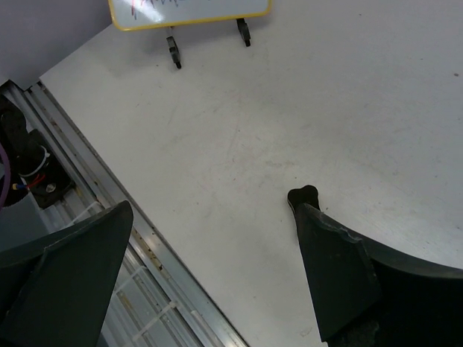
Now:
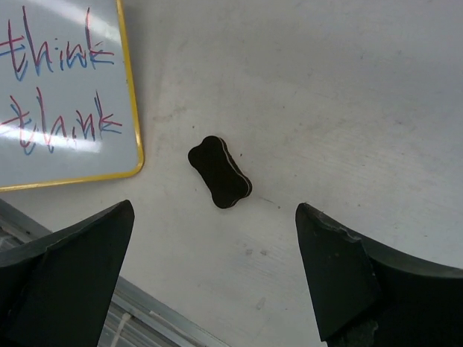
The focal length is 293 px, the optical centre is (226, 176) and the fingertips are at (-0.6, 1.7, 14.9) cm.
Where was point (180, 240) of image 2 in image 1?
[253, 255]
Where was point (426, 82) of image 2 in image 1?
out of view
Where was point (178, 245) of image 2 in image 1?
[249, 258]
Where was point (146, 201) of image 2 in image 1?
[237, 216]
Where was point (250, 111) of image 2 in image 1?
[343, 182]
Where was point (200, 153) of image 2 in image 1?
[300, 195]
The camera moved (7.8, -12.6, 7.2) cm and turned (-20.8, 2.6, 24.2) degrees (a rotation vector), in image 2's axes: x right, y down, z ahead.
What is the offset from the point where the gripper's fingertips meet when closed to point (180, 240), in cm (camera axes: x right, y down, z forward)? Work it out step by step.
Same point in image 1: (253, 255)
Lens distortion: small
Corrected for the turn = (253, 255) rotated by (20.8, -2.6, -24.2) degrees = (247, 135)
Shift in y = 135 - 240 = -105 px
Pixels from centre = 135 - 176 = -41 px
Depth = (focal length * move down - pixels from centre * move ahead) / shift = (293 * (-12.6) - (-41) * 7.2) / (-105) = (-3691.8 - (-295.2)) / (-105) = -3396.6 / (-105) = 32.3 cm
Right of the camera = (x - centre x) * depth / focal length = (180 - 226) * 32.3 / 293 = -5.1 cm
Down from the camera = (y - centre y) * depth / focal length = (240 - 176) * 32.3 / 293 = 7.1 cm
Offset = (right, down, depth) - fingertips = (-5.1, 7.1, 32.3) - (-0.6, 1.7, 14.9) = (-4.5, 5.4, 17.4) cm
Would the fingertips close on that exact spot? no
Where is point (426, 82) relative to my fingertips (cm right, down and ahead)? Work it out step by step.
Same point in image 1: out of view, so can't triangulate
Depth by eye ≈ 25.1 cm
Right of the camera ≈ 17.4 cm
Down from the camera ≈ -8.2 cm
Offset = (right, down, depth) - fingertips = (17.4, -8.2, 25.1) - (-0.6, 1.7, 14.9) = (18.0, -9.9, 10.2) cm
Would the fingertips close on that exact spot? no
